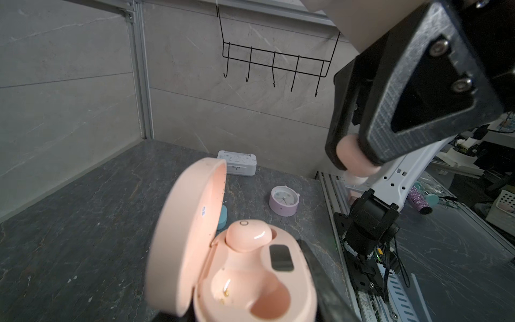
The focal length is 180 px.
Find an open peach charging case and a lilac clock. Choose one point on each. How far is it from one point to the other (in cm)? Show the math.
Open peach charging case: at (250, 281), depth ≈ 6.3 cm
Lilac clock: at (284, 200), depth ≈ 52.5 cm
Difference in the image plane ≈ 11.7 cm
Depth difference = 52.5 − 6.3 = 46.2 cm
Total distance = √(difference in the image plane² + depth difference²) = √(11.7² + 46.2²) = 47.7 cm
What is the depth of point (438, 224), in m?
0.589
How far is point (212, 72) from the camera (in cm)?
64.9
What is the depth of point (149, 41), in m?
0.633
